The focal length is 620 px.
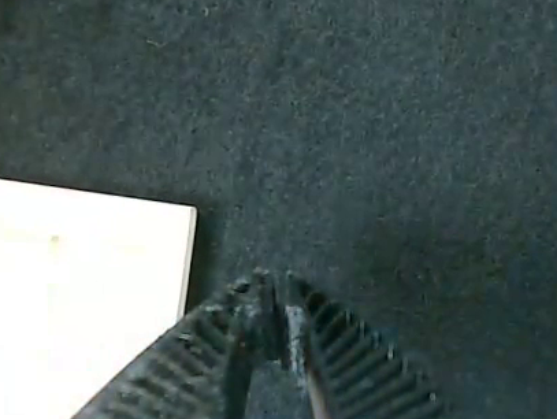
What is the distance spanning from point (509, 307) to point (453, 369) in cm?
2.1

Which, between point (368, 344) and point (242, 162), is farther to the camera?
point (242, 162)

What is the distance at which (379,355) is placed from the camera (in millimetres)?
105

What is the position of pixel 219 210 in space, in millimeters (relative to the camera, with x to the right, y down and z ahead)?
(-15, 0, 158)

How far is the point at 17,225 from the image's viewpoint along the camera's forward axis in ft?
0.522

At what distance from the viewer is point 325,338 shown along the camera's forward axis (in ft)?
0.362

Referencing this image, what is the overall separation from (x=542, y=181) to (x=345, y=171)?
1.97 inches

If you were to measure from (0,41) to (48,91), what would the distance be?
1.7cm

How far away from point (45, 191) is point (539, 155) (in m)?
0.124

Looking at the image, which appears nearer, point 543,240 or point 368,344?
point 368,344

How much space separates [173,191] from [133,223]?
1.3 cm

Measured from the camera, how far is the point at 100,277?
158 mm

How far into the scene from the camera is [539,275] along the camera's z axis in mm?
153

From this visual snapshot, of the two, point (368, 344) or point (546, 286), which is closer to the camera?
point (368, 344)

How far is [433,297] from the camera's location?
0.508 feet

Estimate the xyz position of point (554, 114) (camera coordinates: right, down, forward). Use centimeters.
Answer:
(7.0, -2.4, 15.3)

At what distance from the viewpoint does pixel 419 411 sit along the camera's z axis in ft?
0.300

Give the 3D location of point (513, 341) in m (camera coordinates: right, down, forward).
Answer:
(0.059, 0.033, 0.154)

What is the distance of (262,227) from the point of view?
0.517 ft

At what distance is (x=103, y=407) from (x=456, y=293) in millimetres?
93

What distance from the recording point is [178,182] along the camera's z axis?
0.159 m
